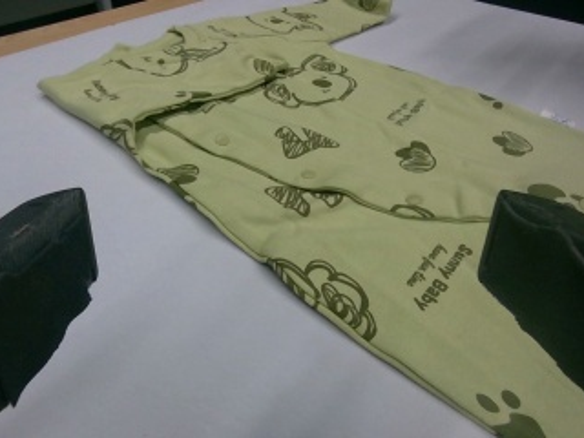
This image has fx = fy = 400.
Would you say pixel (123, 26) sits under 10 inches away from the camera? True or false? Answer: false
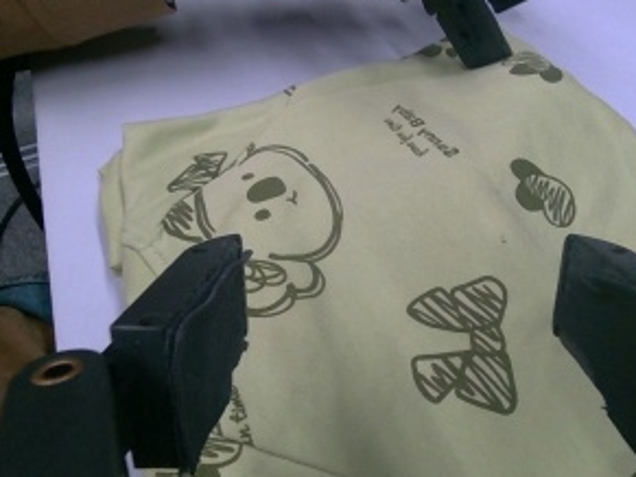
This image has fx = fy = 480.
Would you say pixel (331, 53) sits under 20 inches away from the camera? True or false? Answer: true
